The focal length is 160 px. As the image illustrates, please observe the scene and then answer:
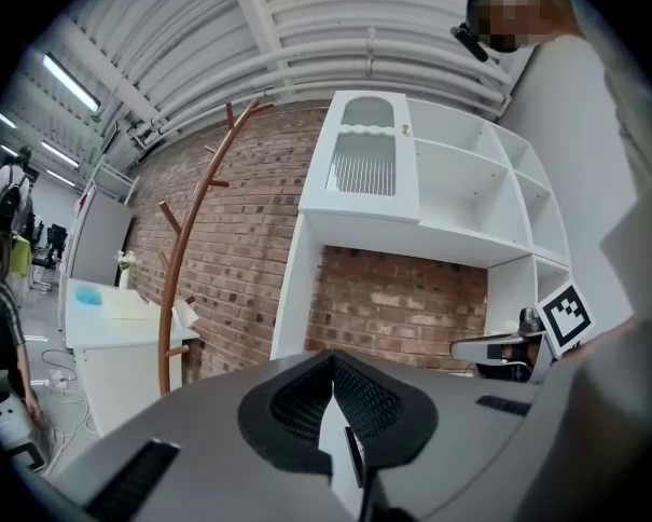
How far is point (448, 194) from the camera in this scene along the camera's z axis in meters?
0.60

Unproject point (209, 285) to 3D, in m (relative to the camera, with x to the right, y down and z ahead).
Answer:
(-0.642, 0.129, 0.788)

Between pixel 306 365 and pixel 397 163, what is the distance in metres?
0.50

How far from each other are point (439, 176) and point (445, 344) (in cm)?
69.6

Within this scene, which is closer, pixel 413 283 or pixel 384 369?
pixel 384 369

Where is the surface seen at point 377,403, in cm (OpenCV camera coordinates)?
(2.4, 6.7, 5.9)

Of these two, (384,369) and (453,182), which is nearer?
(384,369)

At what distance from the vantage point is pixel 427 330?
57.1 centimetres

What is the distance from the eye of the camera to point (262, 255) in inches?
30.36

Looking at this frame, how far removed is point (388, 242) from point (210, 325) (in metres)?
0.94

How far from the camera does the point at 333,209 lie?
39.4cm

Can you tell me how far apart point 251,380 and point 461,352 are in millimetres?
248

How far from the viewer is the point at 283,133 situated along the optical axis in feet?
3.23

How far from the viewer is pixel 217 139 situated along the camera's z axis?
3.784 ft

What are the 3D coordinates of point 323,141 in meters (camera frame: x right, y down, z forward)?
(-0.009, -0.383, 0.461)

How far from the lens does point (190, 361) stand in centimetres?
70.1

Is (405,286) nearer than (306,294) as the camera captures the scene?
No

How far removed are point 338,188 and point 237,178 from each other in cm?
88.2

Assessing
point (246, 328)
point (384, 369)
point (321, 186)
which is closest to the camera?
point (384, 369)

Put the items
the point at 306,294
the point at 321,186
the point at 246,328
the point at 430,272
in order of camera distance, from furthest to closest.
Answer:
the point at 246,328 > the point at 430,272 > the point at 306,294 > the point at 321,186

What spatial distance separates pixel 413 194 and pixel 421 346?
0.58 meters

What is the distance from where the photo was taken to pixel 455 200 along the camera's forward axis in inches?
23.69

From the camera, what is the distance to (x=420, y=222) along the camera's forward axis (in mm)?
364
